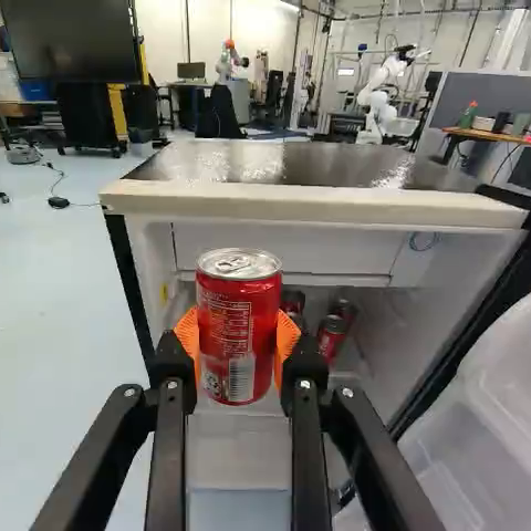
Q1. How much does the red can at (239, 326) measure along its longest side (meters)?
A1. I'd put the red can at (239, 326) at 0.104 meters.

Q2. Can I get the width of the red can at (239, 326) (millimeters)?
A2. Around 48 millimeters across.

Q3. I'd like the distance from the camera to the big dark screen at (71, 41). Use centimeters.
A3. Looks like 296.4 centimeters.

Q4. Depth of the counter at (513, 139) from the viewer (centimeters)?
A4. 203.5 centimeters.

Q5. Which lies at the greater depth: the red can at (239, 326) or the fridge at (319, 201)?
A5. I think the fridge.

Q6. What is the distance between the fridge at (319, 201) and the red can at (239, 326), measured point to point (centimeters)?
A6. Approximately 16.5 centimeters.

